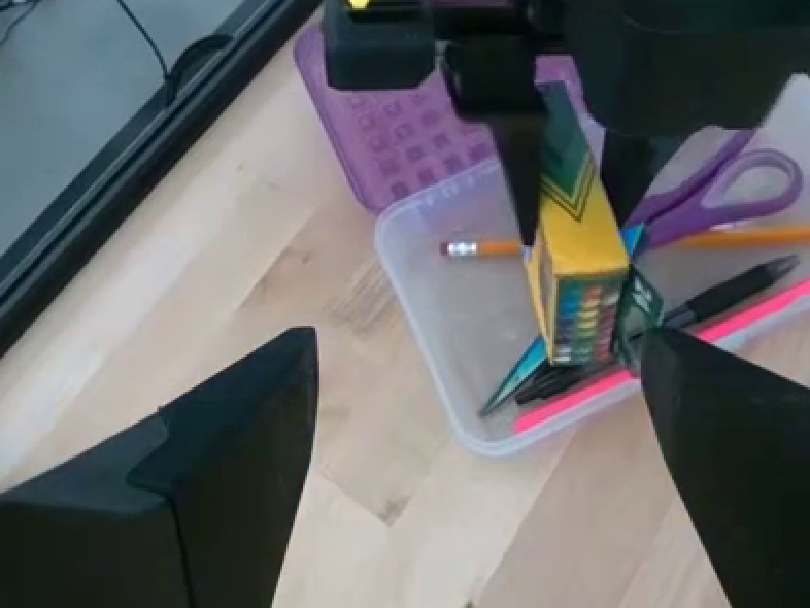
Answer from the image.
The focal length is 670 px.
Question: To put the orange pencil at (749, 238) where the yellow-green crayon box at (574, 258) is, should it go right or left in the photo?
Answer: Left

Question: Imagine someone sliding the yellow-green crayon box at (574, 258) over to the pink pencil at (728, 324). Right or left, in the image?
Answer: Right

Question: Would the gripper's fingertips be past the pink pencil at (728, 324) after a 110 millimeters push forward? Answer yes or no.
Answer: No

